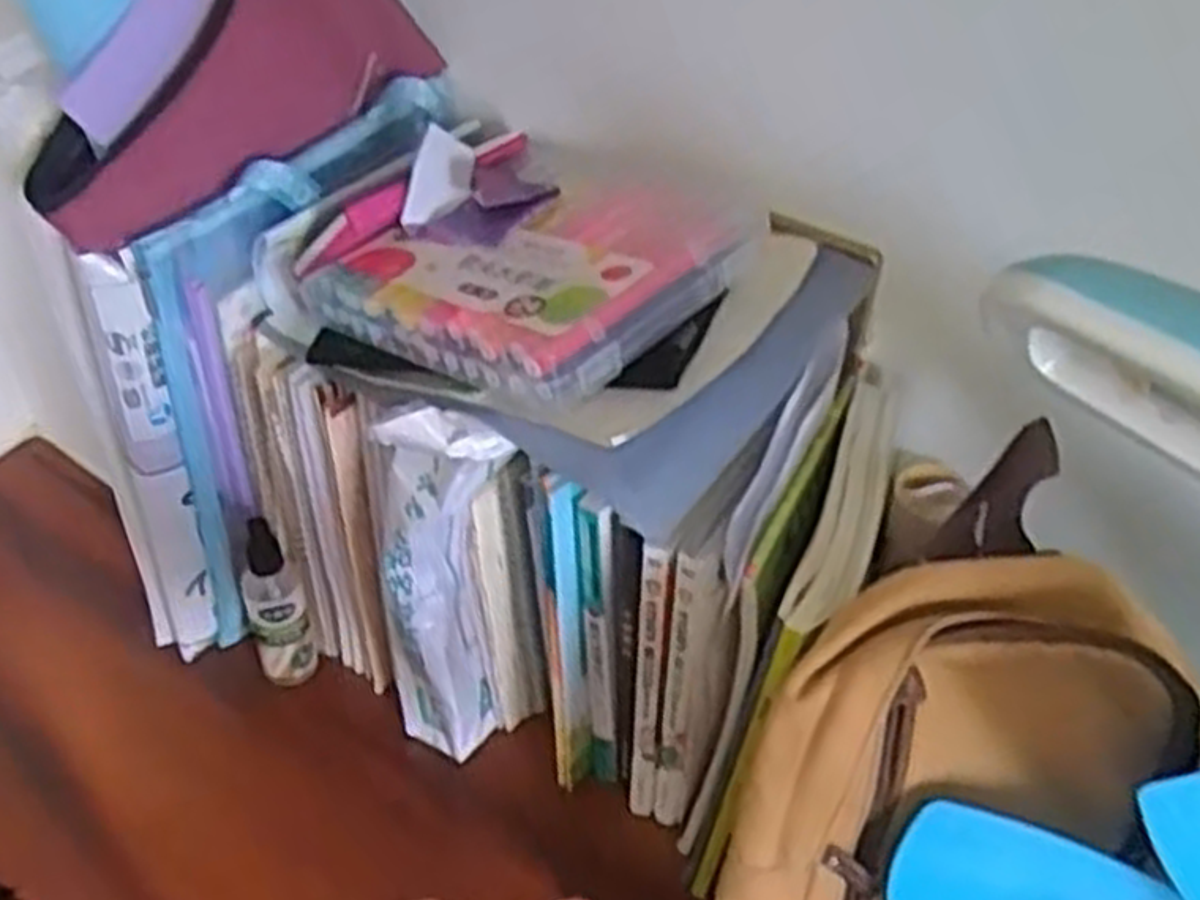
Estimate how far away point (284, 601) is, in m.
0.792
